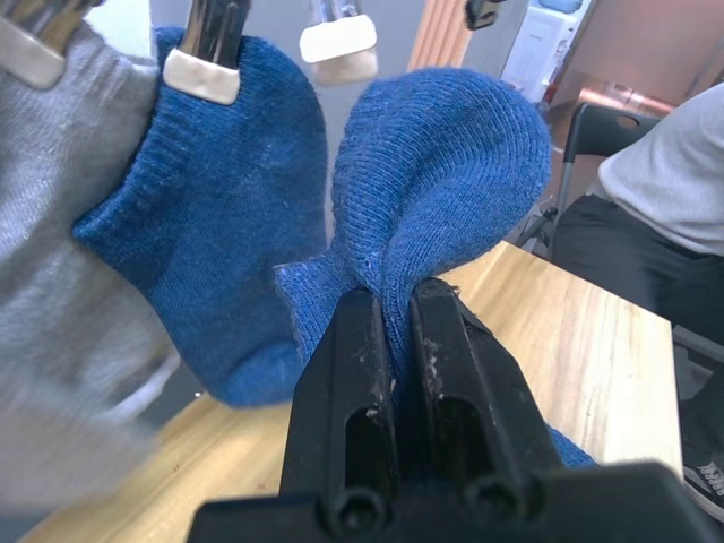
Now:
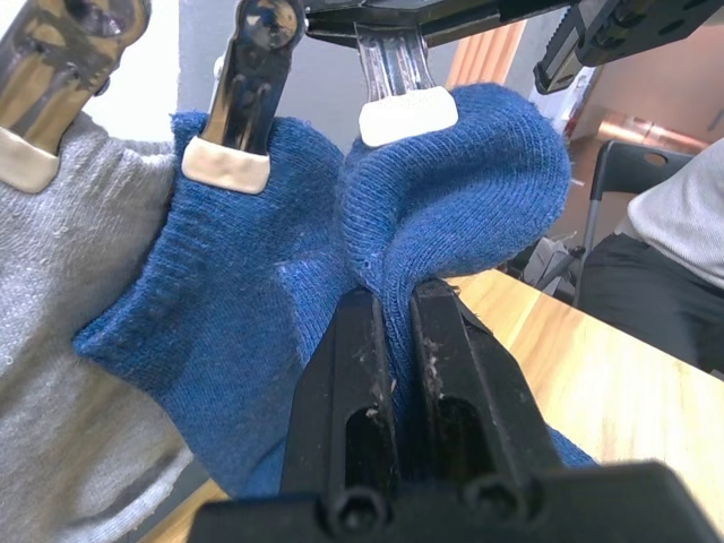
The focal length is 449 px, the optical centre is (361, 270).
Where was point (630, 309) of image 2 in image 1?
[597, 266]
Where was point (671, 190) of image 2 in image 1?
[639, 152]
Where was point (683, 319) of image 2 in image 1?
[646, 275]
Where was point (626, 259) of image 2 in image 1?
[595, 219]
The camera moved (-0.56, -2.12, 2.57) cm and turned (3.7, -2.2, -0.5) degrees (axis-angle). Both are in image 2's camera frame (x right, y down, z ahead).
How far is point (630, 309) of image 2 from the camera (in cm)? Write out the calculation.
Same point in image 1: (597, 266)
Lens distortion: small
Without the rotation = (597, 266) rotated by (-3.7, 2.2, 0.5) degrees = (620, 297)
Shift in y = 297 − 309 = -12 px
Pixels from centre = 297 − 270 = 27 px
Depth = (focal length × move down − pixels from centre × move ahead) ÷ shift = (449 × (-2.12) − 27 × 2.57) ÷ (-12) = (-951.88 − 69.39) ÷ (-12) = -1021.27 ÷ (-12) = 85.1 cm
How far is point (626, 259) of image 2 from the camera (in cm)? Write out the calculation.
Same point in image 1: (595, 219)
Lens distortion: small
Without the rotation = (595, 219) rotated by (-3.7, 2.2, 0.5) degrees = (616, 250)
Shift in x = 616 − 626 = -10 px
Pixels from centre = 616 − 361 = 255 px
Depth = (focal length × move right − pixels from centre × move ahead) ÷ shift = (449 × (-0.56) − 255 × 2.57) ÷ (-10) = (-251.44 − 655.35) ÷ (-10) = -906.79 ÷ (-10) = 90.7 cm
